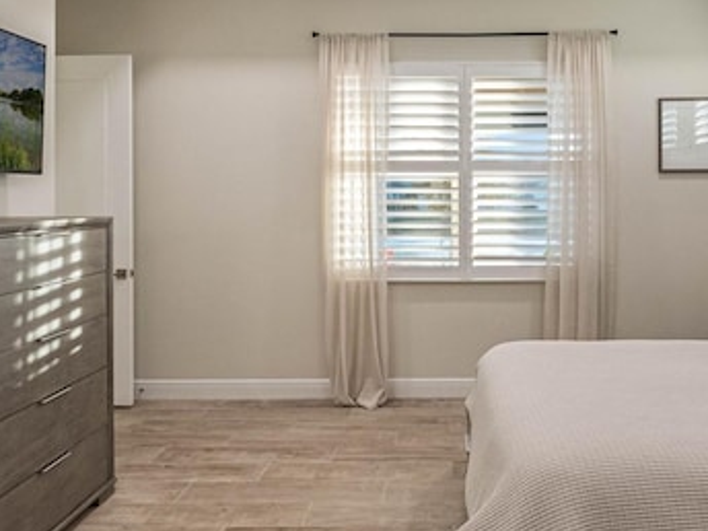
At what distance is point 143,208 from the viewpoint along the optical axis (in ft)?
16.5

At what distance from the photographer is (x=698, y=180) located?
4.59 meters

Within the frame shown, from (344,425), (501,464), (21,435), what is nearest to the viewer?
(501,464)

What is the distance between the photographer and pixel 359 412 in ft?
15.5

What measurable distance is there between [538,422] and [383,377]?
2632 millimetres

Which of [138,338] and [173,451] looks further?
[138,338]

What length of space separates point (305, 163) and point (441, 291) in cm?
120

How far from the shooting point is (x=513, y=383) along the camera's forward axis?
2712mm

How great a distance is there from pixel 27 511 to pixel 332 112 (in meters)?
2.73

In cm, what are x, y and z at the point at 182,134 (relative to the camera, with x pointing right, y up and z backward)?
(-110, 85, -496)

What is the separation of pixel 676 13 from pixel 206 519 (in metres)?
3.93

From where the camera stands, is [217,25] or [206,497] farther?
[217,25]

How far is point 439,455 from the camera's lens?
153 inches

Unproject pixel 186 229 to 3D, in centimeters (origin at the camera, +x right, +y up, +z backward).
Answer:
(-107, 24, -501)

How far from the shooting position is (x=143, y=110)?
4.97 m

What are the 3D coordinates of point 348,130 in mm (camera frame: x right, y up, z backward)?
(-26, 852, -4701)

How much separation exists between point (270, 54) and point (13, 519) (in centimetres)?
304

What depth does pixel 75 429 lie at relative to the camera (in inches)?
129

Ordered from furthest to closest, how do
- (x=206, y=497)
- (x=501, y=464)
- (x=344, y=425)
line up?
1. (x=344, y=425)
2. (x=206, y=497)
3. (x=501, y=464)

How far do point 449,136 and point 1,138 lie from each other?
99.9 inches

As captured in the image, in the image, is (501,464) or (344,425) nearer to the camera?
(501,464)

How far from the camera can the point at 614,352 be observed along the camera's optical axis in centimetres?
308

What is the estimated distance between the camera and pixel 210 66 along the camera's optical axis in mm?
4890
